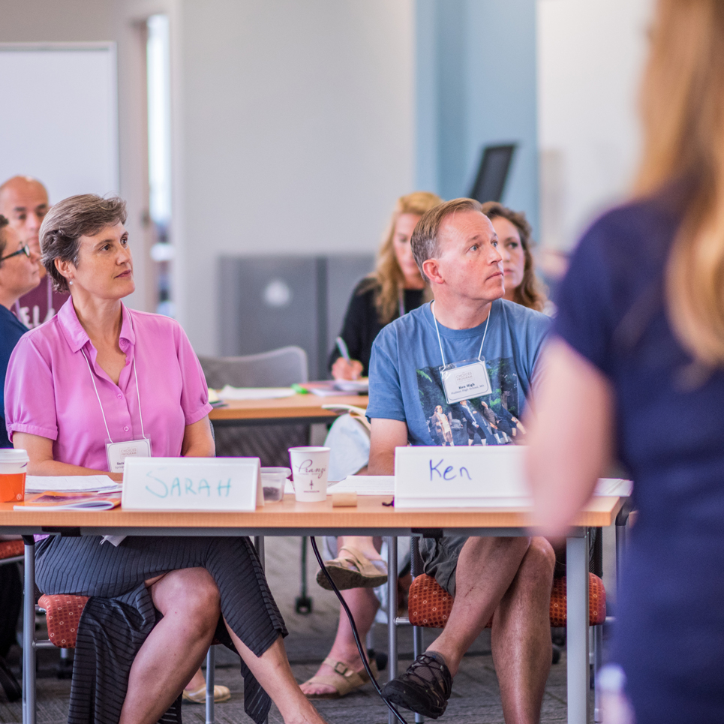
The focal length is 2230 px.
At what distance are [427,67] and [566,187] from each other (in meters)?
2.43

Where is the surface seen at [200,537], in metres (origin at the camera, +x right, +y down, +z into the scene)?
(-0.34, 0.37, 4.66)

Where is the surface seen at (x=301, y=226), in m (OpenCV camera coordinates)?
(-0.36, -0.81, 13.35)

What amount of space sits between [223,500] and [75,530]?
290mm

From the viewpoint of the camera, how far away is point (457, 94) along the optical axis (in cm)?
1324

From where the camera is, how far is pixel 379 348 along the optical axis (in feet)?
17.3

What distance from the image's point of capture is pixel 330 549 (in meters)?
6.09

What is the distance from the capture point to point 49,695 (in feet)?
20.4

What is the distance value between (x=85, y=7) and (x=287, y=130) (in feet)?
6.26

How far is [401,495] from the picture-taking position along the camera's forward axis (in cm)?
401

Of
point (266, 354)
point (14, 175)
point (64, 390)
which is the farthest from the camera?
point (14, 175)

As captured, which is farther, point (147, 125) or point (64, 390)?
point (147, 125)

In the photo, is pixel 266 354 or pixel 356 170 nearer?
pixel 266 354

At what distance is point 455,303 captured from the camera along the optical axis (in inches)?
210

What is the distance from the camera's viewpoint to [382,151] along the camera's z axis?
537 inches

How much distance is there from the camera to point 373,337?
8.56 meters

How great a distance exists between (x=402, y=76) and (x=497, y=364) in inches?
340

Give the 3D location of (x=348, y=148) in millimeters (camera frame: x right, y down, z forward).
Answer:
(-82, -1290, 13494)

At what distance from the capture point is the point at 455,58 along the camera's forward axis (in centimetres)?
1316

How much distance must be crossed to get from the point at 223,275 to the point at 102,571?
846 cm

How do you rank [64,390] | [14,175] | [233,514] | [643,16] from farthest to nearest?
[14,175] > [64,390] > [233,514] > [643,16]

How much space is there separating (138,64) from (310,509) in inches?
401

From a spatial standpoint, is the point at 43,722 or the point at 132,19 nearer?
the point at 43,722
